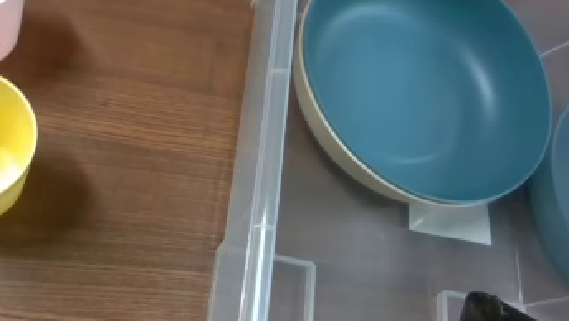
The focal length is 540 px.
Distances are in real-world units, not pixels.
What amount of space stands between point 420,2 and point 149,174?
0.843 ft

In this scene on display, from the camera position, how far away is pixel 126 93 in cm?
37.7

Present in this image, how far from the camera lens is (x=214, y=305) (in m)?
0.350

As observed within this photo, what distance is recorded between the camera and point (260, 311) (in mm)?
229

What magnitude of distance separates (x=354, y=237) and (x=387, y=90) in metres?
0.122

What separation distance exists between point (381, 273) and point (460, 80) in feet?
0.553

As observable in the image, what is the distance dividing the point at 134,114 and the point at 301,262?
0.157 metres

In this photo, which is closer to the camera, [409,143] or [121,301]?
[121,301]

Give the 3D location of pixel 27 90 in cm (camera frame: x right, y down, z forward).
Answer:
(-17.8, -4.8, 34.9)

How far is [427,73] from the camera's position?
0.451 meters

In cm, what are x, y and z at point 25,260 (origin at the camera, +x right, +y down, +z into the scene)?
(-15.9, 6.2, 31.5)

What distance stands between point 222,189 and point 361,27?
175 millimetres

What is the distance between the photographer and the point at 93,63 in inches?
14.71

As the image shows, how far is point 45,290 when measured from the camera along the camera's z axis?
31.4 centimetres

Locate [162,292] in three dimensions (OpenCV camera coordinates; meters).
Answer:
(-0.078, 0.084, 0.341)

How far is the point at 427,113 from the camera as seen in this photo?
1.463 feet

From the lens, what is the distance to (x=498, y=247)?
0.453 m

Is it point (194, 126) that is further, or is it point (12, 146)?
point (194, 126)

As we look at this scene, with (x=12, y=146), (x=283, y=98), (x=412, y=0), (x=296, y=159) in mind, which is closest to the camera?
(x=283, y=98)

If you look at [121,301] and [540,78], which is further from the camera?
[540,78]

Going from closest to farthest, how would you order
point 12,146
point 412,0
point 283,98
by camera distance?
point 283,98 < point 12,146 < point 412,0

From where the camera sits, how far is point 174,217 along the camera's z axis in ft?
1.182

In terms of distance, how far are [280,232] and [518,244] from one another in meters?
0.202
